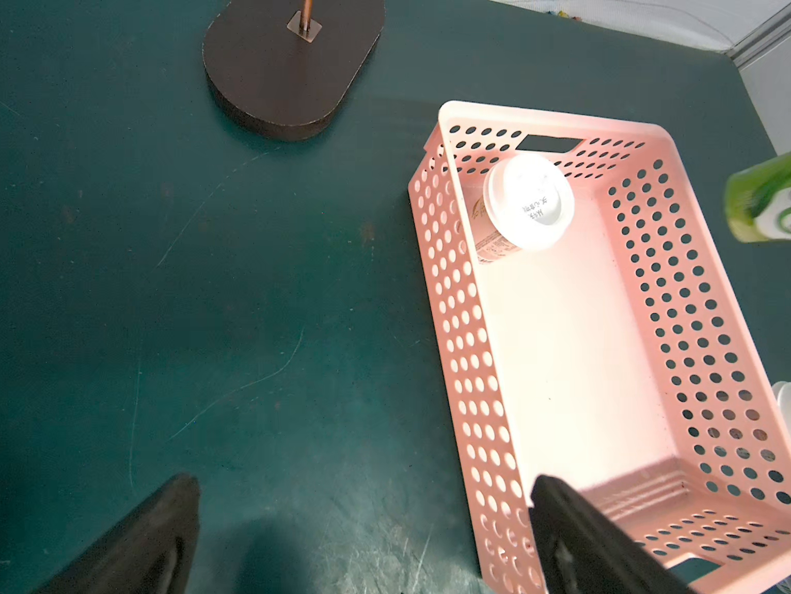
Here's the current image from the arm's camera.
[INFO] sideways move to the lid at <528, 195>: right: 12.4 cm
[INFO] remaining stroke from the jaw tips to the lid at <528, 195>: 20.9 cm
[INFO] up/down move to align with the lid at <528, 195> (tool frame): up: 3.5 cm
